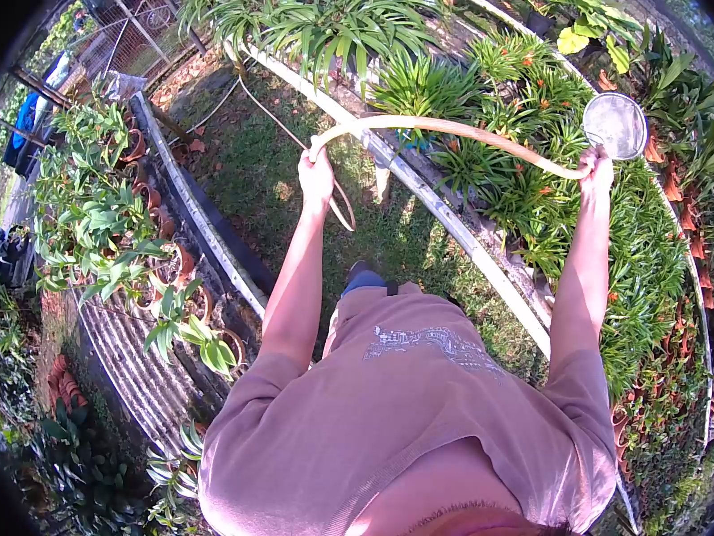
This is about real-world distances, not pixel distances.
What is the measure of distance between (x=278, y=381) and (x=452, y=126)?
0.363 metres

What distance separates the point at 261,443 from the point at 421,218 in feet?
4.722

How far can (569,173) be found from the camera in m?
0.320

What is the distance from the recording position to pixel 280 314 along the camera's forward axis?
400mm

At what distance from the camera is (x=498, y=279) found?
32.84 inches

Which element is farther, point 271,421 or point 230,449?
point 271,421

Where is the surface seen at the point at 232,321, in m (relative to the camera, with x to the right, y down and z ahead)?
(-0.427, 0.179, 0.860)

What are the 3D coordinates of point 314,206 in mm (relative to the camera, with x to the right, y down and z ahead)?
(-72, -103, 454)

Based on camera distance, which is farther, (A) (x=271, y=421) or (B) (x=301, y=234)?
(B) (x=301, y=234)

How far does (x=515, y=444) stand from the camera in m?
0.163

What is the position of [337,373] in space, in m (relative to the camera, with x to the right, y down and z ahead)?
(-0.021, 0.105, 0.260)

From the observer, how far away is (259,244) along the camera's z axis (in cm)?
149.9

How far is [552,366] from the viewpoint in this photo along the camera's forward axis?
0.313 metres

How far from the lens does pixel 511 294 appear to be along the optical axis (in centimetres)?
82.4

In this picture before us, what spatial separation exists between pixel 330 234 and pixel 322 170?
1008 millimetres

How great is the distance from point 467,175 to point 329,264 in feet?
3.056

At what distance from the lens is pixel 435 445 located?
15.6 cm

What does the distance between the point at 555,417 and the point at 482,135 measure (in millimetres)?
336

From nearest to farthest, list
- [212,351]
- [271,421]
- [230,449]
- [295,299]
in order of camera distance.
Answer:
[230,449]
[271,421]
[295,299]
[212,351]

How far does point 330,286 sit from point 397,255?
0.395 m

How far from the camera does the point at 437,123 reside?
0.959ft

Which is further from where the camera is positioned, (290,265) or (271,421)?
(290,265)

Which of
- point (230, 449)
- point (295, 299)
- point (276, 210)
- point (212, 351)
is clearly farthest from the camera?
point (276, 210)
